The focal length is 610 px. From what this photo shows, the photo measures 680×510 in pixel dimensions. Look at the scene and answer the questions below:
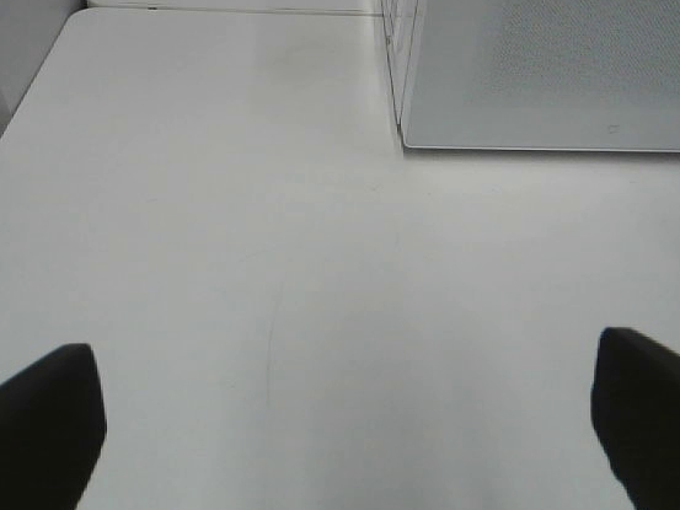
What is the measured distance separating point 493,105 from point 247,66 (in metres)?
0.262

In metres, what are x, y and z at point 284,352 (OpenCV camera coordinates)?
(-0.037, 0.064, 0.407)

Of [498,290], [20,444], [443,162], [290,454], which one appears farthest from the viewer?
[443,162]

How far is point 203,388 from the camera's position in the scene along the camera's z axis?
0.388m

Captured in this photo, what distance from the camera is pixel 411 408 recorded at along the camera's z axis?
38.6 cm

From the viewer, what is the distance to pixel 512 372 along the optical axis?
1.331ft

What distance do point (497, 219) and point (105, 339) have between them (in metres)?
0.309

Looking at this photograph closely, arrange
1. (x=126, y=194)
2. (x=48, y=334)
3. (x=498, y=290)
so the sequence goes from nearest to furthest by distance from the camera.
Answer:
(x=48, y=334) → (x=498, y=290) → (x=126, y=194)

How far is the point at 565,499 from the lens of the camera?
1.165ft

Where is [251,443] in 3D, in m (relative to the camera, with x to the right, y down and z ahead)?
(-0.052, 0.110, 0.367)

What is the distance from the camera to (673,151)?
0.543 m

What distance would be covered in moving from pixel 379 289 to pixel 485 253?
9.2 cm

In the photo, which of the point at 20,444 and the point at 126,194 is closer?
the point at 20,444

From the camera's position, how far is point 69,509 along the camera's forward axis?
0.364ft

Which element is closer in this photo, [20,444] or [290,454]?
[20,444]

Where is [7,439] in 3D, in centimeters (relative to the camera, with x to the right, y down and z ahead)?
(-4.9, 2.7, 9.2)

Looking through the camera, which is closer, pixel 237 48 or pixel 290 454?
pixel 290 454

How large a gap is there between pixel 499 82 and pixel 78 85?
39.6 cm

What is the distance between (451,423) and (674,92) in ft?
1.089

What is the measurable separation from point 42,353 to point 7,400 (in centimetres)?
33.6

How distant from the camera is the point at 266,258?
0.457m

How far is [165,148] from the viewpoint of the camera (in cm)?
53.2

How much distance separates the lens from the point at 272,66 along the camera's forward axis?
62.0 cm
